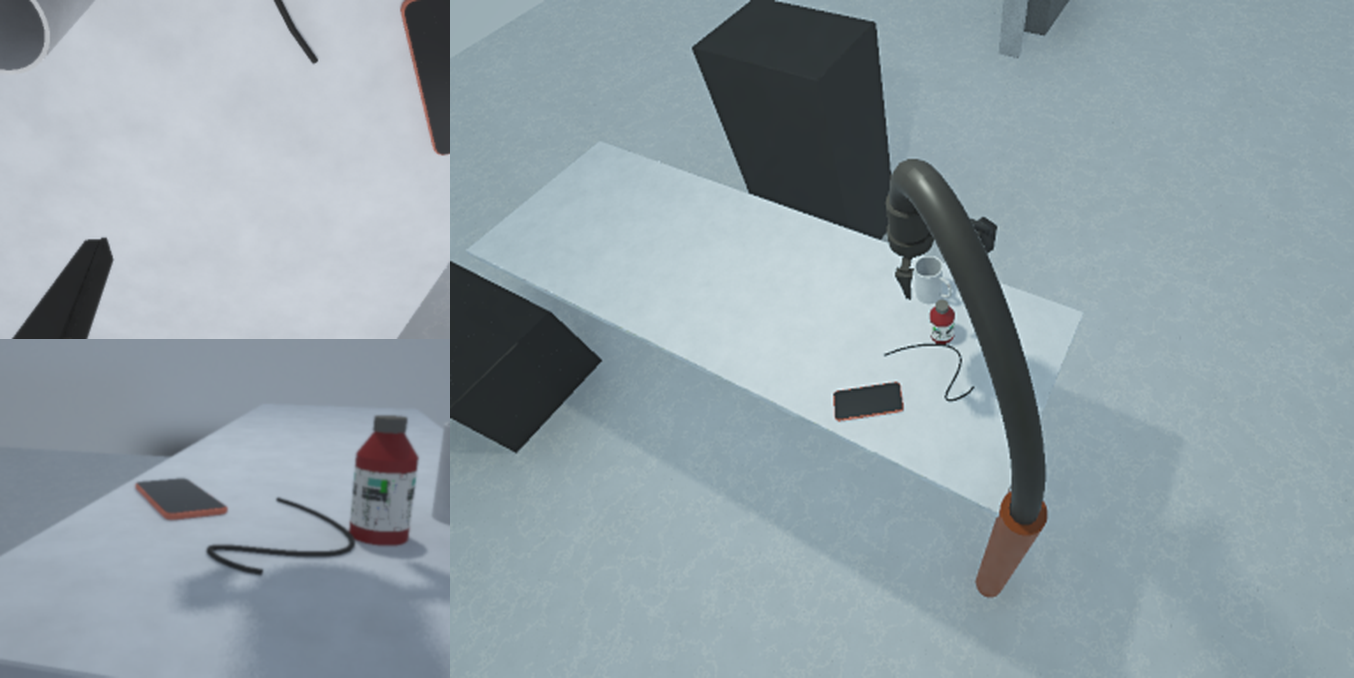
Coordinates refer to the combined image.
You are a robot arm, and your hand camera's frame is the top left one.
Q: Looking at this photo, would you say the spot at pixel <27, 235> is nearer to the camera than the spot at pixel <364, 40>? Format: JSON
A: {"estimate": false}
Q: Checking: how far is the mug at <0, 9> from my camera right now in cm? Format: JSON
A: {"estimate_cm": 39.7}
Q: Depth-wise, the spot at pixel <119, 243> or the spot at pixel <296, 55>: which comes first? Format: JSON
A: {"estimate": "spot at pixel <296, 55>"}
